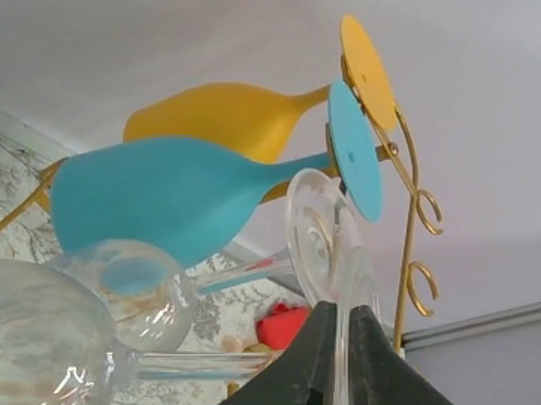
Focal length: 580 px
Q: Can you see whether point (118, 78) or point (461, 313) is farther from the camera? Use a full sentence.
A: Of point (118, 78) and point (461, 313), the camera is farther from point (461, 313).
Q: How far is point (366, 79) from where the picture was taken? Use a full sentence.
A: The estimated depth of point (366, 79) from the camera is 35.4 cm.
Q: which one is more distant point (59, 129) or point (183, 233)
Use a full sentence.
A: Between point (59, 129) and point (183, 233), the more distant from the lens is point (59, 129).
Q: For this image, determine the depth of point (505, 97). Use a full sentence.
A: In this image, the depth of point (505, 97) is roughly 53.3 cm.
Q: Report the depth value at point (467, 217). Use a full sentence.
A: Point (467, 217) is at a depth of 73.7 cm.
